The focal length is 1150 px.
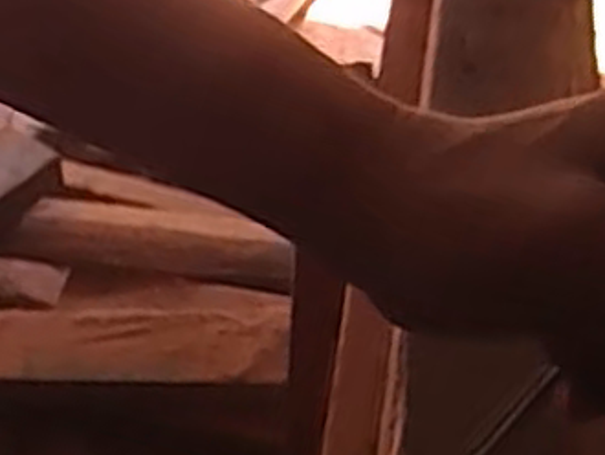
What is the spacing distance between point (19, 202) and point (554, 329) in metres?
1.331

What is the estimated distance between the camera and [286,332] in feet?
4.401

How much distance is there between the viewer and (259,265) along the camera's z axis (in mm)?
1471

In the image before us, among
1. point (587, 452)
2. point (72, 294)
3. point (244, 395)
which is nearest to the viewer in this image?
point (587, 452)

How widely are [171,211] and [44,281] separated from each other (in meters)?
0.216

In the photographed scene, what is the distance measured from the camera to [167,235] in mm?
1523

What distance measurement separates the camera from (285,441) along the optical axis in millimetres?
1297

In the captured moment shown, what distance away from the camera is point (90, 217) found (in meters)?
1.579

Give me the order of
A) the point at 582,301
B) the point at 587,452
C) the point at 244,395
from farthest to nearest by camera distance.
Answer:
the point at 244,395, the point at 587,452, the point at 582,301

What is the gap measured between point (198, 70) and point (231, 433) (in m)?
1.057

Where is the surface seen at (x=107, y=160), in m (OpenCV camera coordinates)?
(-0.292, -0.099, 1.740)

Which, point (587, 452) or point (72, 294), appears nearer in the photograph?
point (587, 452)

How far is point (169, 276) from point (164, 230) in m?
0.072

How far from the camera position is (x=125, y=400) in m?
1.346

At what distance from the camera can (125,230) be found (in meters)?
1.542

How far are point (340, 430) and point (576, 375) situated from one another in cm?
27.8

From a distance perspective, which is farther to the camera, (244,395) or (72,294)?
(72,294)

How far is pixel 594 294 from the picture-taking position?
0.886ft

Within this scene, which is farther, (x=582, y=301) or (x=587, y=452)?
(x=587, y=452)

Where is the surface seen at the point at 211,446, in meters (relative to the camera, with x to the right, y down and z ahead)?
(-0.106, 0.255, 1.323)

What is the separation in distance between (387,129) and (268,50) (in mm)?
40

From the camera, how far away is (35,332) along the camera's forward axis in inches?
54.93

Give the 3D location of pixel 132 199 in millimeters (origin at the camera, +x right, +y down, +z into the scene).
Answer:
(-236, -39, 1614)
